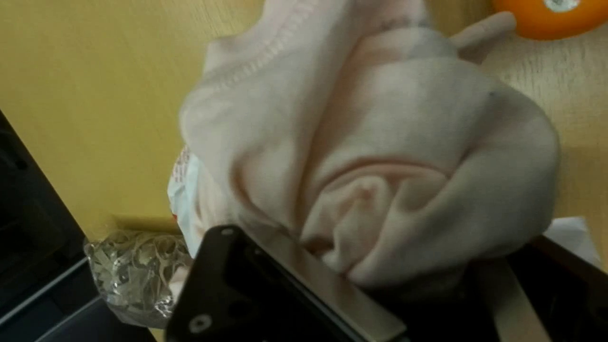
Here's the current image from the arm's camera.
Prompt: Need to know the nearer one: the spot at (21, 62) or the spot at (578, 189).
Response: The spot at (578, 189)

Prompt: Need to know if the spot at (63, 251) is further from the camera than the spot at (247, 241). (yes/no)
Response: Yes

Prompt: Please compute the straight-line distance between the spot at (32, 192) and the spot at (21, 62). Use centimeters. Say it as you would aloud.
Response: Two hundred sixty-seven centimetres

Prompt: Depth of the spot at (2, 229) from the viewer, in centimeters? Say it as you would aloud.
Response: Two hundred seventy-eight centimetres

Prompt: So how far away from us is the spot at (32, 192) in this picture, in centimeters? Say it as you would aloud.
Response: Two hundred sixty centimetres

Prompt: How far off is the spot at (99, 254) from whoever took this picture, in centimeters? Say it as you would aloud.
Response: Fifty-one centimetres

